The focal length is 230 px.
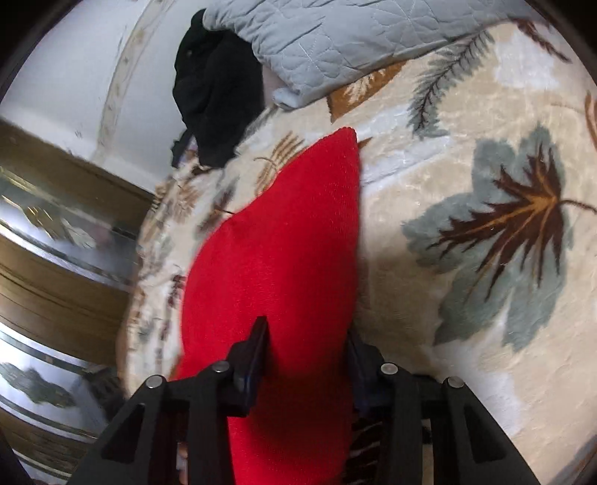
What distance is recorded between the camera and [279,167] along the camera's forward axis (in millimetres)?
277

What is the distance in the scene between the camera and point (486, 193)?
4.29 inches

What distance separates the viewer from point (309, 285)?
0.394 feet

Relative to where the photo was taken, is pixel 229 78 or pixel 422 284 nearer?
pixel 422 284

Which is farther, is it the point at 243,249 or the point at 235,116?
the point at 235,116

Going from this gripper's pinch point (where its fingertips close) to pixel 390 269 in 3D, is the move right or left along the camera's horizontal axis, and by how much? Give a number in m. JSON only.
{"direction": "right", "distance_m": 0.056}

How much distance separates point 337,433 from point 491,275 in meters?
0.121

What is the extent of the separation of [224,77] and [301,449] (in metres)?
0.548

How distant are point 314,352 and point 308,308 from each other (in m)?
0.022

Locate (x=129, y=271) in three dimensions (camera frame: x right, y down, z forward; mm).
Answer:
(-932, 48, 978)

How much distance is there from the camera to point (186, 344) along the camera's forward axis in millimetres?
181

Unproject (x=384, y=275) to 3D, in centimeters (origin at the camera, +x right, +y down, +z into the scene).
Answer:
(5.3, 0.8, 14.3)

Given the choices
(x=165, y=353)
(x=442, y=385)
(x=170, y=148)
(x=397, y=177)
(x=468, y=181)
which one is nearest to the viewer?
(x=442, y=385)

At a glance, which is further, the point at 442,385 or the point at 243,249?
the point at 243,249

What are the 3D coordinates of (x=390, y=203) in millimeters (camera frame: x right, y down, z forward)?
(65, -43, 157)

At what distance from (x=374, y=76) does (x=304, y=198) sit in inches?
8.51

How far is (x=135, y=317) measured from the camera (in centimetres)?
53.4

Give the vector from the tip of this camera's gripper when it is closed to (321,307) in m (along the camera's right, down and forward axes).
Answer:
(0.008, -0.014, -0.014)

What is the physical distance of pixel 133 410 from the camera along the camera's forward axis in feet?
0.156

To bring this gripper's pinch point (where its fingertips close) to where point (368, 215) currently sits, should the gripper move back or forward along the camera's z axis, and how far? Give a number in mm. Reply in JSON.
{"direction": "forward", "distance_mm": 37}

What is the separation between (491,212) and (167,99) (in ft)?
3.443

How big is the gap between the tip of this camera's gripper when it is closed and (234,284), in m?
0.061

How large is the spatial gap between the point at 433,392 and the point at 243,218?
19.3 centimetres

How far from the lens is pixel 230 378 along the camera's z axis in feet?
0.246

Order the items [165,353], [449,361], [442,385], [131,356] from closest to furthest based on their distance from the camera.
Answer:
[442,385] → [449,361] → [165,353] → [131,356]

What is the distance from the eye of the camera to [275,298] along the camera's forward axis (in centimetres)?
12.0

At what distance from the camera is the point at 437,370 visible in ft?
0.327
